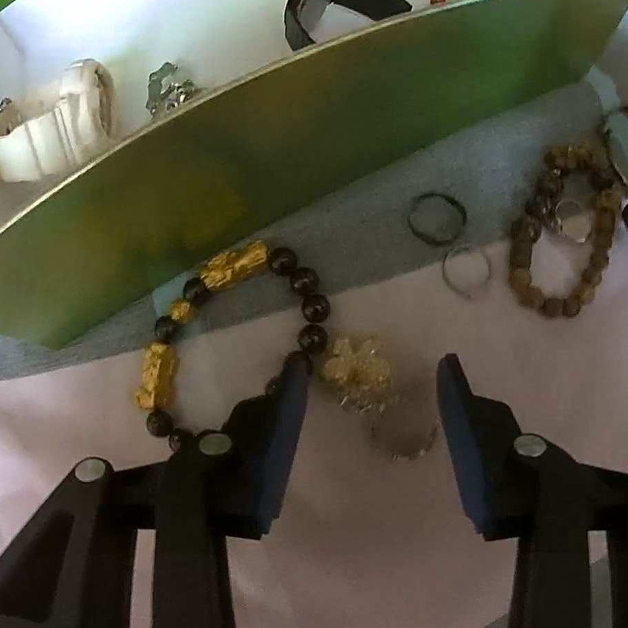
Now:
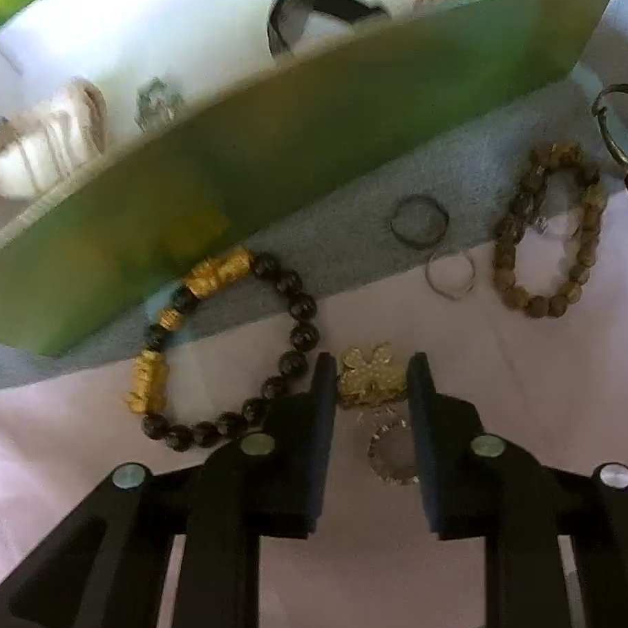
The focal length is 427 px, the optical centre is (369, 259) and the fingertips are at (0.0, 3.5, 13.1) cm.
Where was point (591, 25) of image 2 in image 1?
[609, 30]
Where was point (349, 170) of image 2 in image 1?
[368, 163]
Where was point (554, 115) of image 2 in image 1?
[570, 117]
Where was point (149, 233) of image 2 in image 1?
[160, 221]
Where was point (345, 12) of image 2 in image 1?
[363, 4]
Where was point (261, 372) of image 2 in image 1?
[271, 369]
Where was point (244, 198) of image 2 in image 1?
[260, 188]
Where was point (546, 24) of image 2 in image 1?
[563, 26]
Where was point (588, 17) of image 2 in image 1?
[606, 22]
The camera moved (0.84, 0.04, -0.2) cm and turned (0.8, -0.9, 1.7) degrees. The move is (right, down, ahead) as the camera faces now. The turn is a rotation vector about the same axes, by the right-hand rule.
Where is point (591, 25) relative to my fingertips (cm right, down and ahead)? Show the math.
Same point in image 1: (609, 30)
Lens distortion: too large to triangulate
Depth by eye ≈ 15.0 cm
Right of the camera ≈ 9.9 cm
Down from the camera ≈ -10.4 cm
From the fingertips = (right, down, depth) − fingertips = (9.9, -10.4, 15.0) − (0.0, 3.5, 13.1) = (9.9, -13.9, 1.9) cm
Between the fingers? no
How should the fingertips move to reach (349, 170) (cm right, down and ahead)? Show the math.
Same point in image 1: (368, 163)
Lens distortion: small
Corrected for the turn = (368, 163) rotated by (-0.8, 0.9, -1.7) degrees = (372, 169)
Parallax in x = 372 − 349 = 23 px
Pixels from centre = 372 − 369 = 3 px
Depth = (focal length × move right − pixels from centre × move ahead) ÷ parallax = (427 × 0.84 − 3 × (-0.2)) ÷ 23 = (358.68 − (-0.6)) ÷ 23 = 359.28 ÷ 23 = 15.6 cm
Right of the camera = (x − centre x) × depth ÷ focal length = (349 − 369) × 15.6 ÷ 427 = -0.7 cm
Down from the camera = (y − centre y) × depth ÷ focal length = (170 − 259) × 15.6 ÷ 427 = -3.3 cm
From the fingertips = (right, down, depth) − fingertips = (-0.7, -3.3, 15.6) − (0.0, 3.5, 13.1) = (-0.7, -6.8, 2.5) cm
Between the fingers? no
